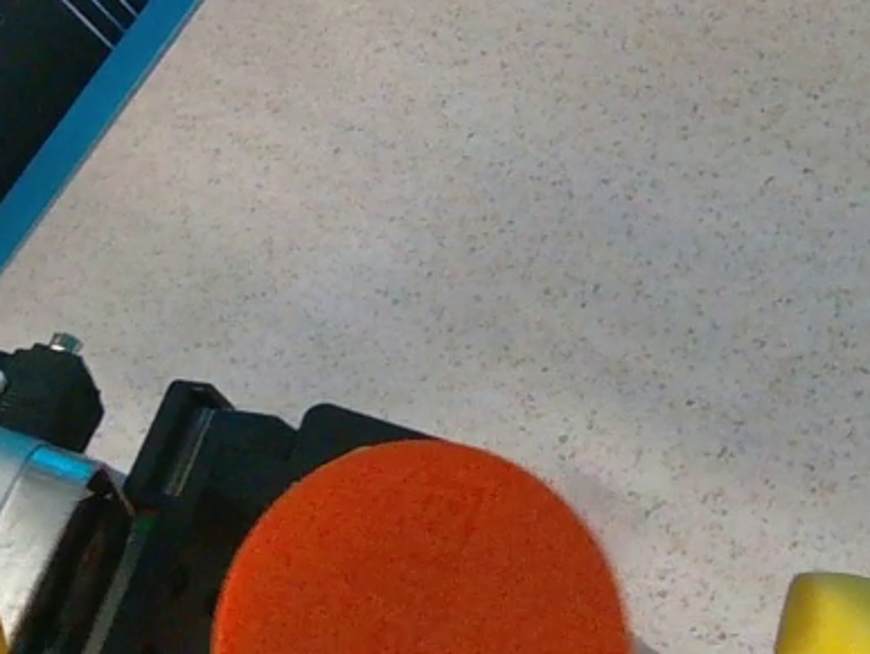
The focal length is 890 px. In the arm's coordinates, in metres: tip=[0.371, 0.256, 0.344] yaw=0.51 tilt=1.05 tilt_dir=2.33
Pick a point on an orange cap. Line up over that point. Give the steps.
Orange cap: at (420, 634)
Where the gripper would land: (410, 630)
Error right in the image ≈ 0.001 m
Error up in the image ≈ 0.000 m
Image right, in the arm's axes = (cos(yaw), sin(yaw)) = (cos(0.51), sin(0.51)) = (0.873, 0.488)
Image up, in the arm's axes = (-sin(yaw), cos(yaw)) = (-0.488, 0.873)
Move = error right × image right + error up × image up = 0.001 × (0.873, 0.488) + 0.000 × (-0.488, 0.873) = (0.001, 0.000) m
Target = tip + move = (0.371, 0.256) + (0.001, 0.000) = (0.372, 0.256) m
Distance to move = √(0.001² + 0.000²) = 0.001 m
Lined up to begin with (within 0.02 m)? 0.001 < 0.02, so yes
